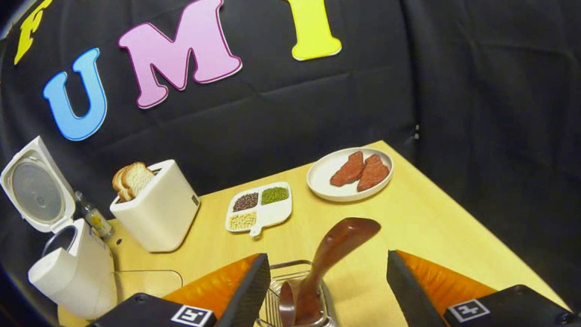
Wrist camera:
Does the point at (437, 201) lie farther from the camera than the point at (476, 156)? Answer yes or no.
No
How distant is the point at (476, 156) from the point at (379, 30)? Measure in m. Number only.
0.599
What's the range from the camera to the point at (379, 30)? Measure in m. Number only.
0.666
